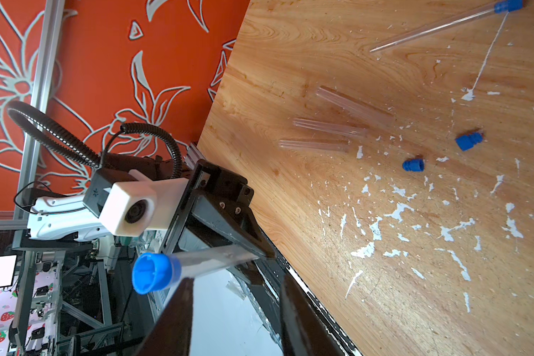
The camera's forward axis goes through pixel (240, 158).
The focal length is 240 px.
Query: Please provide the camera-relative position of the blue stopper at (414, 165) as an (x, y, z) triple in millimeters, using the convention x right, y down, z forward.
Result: 231, 14, 312
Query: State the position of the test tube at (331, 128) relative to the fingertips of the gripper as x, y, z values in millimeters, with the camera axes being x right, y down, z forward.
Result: 167, -93, 331
